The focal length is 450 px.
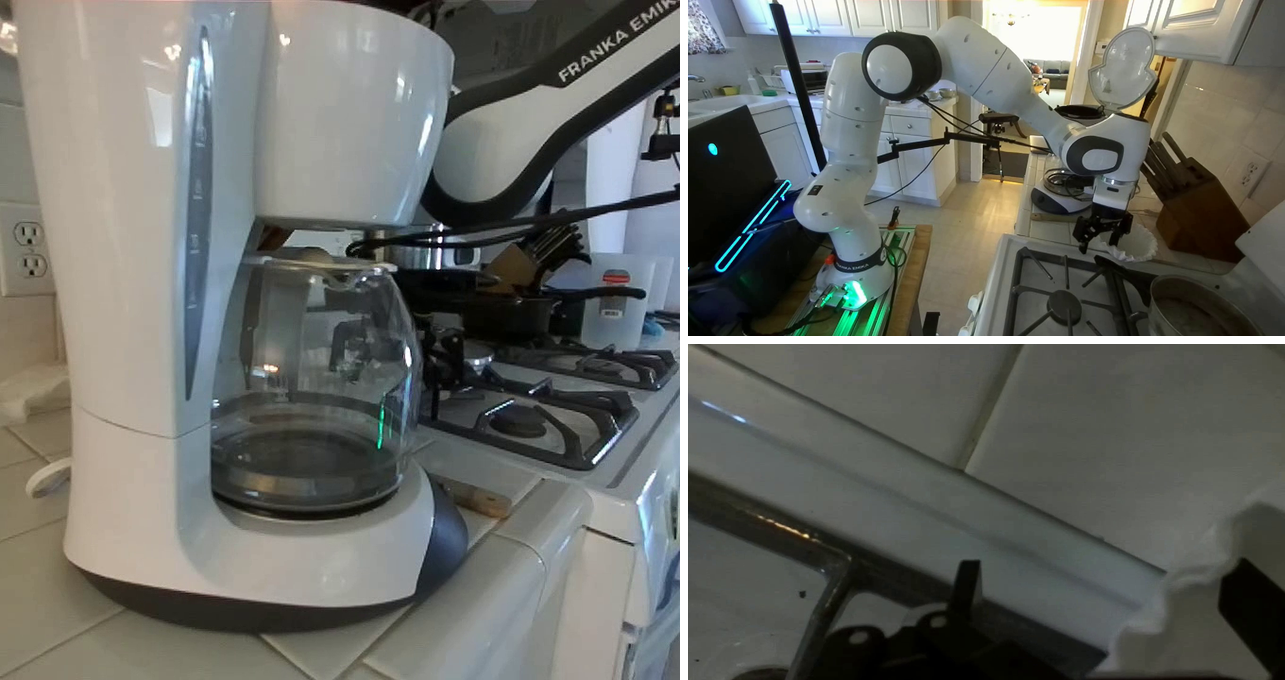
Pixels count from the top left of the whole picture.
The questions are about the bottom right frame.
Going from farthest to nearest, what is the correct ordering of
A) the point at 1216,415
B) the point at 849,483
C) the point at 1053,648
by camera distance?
1. the point at 1053,648
2. the point at 849,483
3. the point at 1216,415

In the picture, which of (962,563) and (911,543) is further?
(911,543)

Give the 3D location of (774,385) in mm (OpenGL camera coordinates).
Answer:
(-68, 41, -151)

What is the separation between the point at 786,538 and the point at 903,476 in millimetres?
52

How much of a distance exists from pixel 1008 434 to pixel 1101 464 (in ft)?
0.111

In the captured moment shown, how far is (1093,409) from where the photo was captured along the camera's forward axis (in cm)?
14.5

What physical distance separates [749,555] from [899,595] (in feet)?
0.269

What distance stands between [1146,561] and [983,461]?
0.073 m

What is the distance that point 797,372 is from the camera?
0.486ft

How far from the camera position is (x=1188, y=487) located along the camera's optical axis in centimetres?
15.3

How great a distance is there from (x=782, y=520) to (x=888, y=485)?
4.4 cm

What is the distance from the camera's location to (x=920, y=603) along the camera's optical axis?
18.2cm

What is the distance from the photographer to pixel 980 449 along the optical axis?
15.3cm

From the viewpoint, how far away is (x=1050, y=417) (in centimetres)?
14.7

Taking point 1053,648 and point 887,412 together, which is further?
point 1053,648

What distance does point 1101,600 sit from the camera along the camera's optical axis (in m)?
0.178

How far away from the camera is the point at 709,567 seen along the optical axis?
0.714 ft

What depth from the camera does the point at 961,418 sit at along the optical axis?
149 millimetres

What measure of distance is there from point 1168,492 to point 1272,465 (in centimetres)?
3.6

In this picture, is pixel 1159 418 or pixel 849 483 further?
pixel 849 483

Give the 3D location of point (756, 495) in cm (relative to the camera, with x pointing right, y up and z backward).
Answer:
(-8.4, 0.6, -17.1)

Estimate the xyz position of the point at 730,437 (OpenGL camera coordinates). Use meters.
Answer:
(-0.087, 0.026, -0.162)

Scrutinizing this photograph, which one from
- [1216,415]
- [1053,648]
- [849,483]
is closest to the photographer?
[1216,415]
